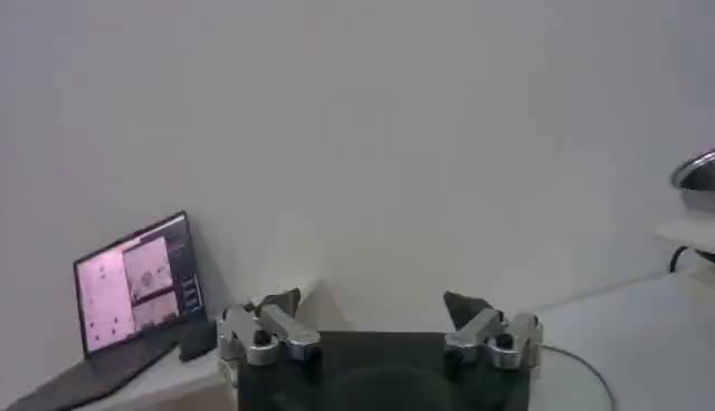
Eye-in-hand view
From the viewpoint of this photo, the surface at (150, 309) is 814 mm away.
Between the surface at (315, 303) and the surface at (660, 254), the one more in the foreground is the surface at (660, 254).
The surface at (552, 38) has a depth from the camera of 615 mm.
